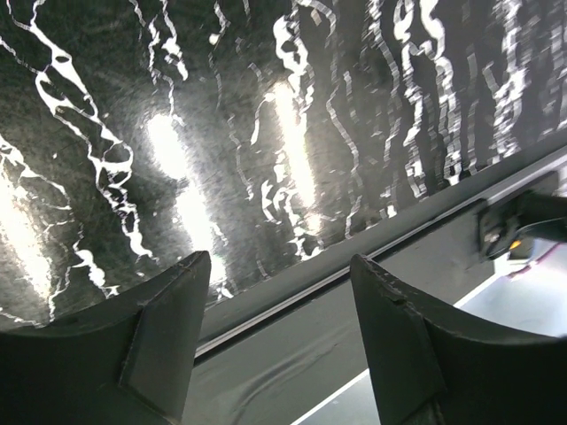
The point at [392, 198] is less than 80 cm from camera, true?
yes

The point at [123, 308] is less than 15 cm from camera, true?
yes

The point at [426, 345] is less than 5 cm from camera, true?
no

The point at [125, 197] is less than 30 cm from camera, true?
yes

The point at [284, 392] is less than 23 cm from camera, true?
no

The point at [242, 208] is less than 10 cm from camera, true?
no

